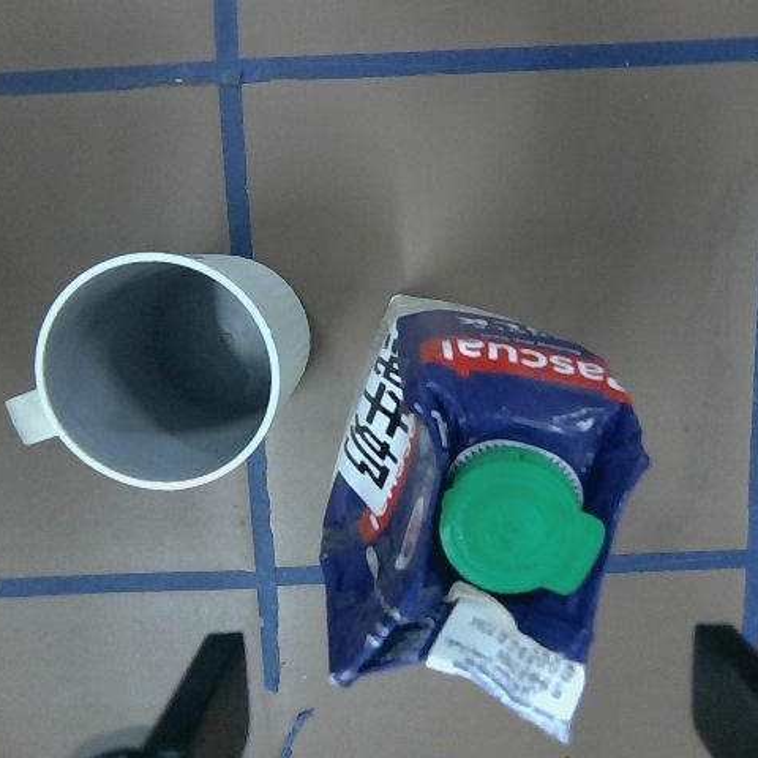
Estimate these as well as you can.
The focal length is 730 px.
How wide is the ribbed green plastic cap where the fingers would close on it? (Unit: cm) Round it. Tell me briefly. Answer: Something like 3 cm.
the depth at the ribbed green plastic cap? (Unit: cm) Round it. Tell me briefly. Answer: 16 cm.
